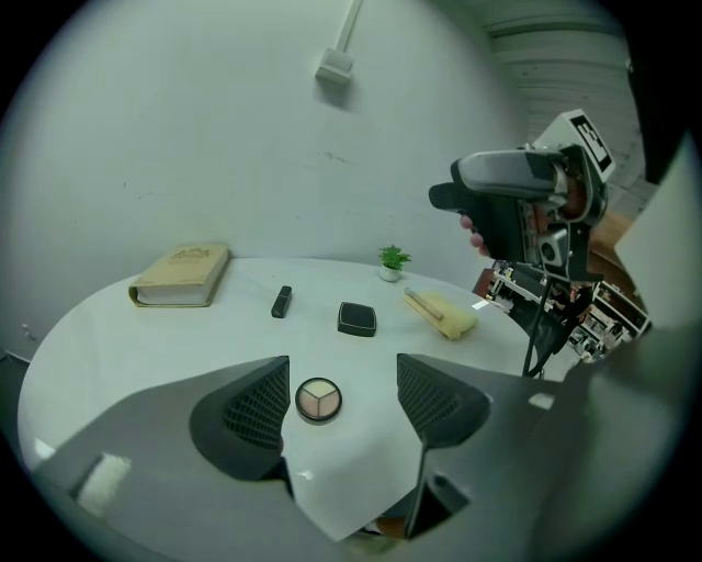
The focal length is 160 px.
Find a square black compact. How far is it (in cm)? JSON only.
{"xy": [357, 318], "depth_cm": 27.8}
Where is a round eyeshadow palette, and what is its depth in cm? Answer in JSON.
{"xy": [318, 396], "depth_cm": 15.2}
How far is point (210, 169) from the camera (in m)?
0.292
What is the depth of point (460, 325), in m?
0.316
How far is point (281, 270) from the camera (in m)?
0.419
